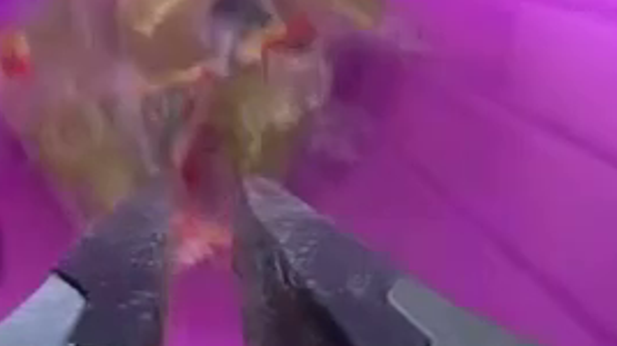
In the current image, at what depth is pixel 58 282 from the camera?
7.0 centimetres

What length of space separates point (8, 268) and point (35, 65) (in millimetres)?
51

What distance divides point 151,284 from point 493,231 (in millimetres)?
130

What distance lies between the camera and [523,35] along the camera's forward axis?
0.17m

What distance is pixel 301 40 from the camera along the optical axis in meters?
0.20

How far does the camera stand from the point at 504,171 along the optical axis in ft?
0.61

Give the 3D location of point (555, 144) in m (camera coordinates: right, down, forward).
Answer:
(0.050, -0.007, 0.171)

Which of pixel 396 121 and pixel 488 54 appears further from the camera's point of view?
pixel 396 121

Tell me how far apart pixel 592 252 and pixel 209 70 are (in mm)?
96

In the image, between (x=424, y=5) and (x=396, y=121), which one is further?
(x=396, y=121)

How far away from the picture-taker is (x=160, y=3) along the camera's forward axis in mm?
182

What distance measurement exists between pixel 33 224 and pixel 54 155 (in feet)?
0.06

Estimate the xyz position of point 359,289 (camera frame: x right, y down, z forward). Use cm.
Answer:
(0.4, 1.1, 7.5)

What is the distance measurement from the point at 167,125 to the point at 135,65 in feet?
0.06

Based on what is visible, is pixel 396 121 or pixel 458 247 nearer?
pixel 458 247

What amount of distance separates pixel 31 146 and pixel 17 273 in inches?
1.32

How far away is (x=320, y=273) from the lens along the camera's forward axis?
0.08 meters

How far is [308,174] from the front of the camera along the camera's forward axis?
22.7cm

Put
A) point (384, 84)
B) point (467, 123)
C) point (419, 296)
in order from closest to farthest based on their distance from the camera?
1. point (419, 296)
2. point (467, 123)
3. point (384, 84)

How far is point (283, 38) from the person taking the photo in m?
0.20

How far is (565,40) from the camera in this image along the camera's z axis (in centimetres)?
15.5

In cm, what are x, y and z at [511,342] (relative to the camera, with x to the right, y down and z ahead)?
(1.6, 1.4, 6.9)

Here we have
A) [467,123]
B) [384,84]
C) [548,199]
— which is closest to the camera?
[548,199]
